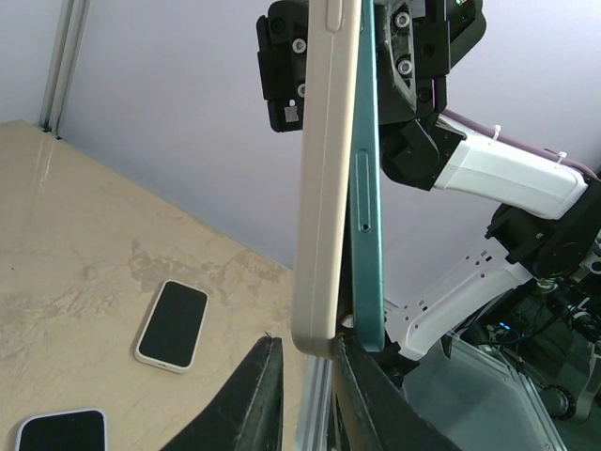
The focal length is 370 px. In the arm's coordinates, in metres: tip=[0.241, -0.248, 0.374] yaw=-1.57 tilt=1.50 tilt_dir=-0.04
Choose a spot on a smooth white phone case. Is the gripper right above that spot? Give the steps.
Smooth white phone case: pixel (334, 19)
Going straight down, the gripper lands at: (306, 356)
Error right in the picture ≈ -0.030 m, ignoring height (the point only appears right of the landing spot because of the viewpoint)
Error up in the picture ≈ 0.029 m
Picture right, in the arm's axes = (cos(yaw), sin(yaw)) = (cos(-1.57), sin(-1.57)) = (0.001, -1.000)
Picture up, in the arm's axes = (-sin(yaw), cos(yaw)) = (1.000, 0.001)
Move = error right × picture right + error up × picture up = -0.030 × (0.001, -1.000) + 0.029 × (1.000, 0.001) = (0.029, 0.030) m
Goal = tip + move = (0.241, -0.248) + (0.029, 0.030) = (0.270, -0.218) m
Distance to move = √(0.029² + 0.030²) = 0.042 m
Lined up (within 0.02 m)? 0.042 ≥ 0.02, so no
